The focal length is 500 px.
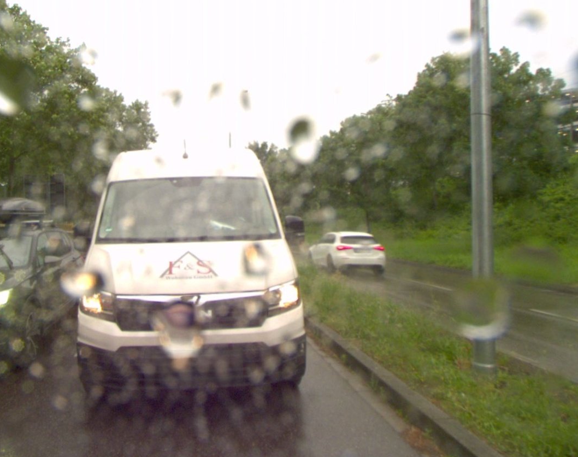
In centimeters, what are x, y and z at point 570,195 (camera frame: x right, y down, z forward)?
(1535, -183, 3198)

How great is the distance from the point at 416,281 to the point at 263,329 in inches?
447

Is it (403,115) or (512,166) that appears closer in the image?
(403,115)

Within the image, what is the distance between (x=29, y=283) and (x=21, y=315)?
0.73 meters

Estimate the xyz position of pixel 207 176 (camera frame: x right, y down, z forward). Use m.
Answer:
(-0.93, -0.56, 5.36)

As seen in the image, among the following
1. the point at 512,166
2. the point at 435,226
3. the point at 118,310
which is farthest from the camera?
the point at 435,226

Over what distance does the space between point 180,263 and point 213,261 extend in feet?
0.98

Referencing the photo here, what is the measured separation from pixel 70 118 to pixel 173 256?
66.8 ft

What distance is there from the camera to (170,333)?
3668 mm

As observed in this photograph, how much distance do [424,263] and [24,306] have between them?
1961 centimetres

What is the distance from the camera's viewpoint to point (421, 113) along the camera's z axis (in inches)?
1065

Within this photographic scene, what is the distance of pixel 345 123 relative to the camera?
41881 mm

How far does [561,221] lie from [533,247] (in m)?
5.76

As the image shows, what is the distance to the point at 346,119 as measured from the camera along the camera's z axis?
42.0 metres

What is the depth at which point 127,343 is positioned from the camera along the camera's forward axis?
12.1ft

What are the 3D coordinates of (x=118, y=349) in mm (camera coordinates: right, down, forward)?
(-1312, 919, 3584)

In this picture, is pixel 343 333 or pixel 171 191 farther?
pixel 343 333

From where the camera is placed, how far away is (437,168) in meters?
28.1

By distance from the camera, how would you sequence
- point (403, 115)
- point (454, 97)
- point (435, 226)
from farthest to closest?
point (435, 226)
point (403, 115)
point (454, 97)

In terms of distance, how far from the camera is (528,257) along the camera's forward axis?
21460 mm

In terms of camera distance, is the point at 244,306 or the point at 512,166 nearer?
the point at 244,306

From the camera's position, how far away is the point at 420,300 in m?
12.2

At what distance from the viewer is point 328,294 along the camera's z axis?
29.5 ft
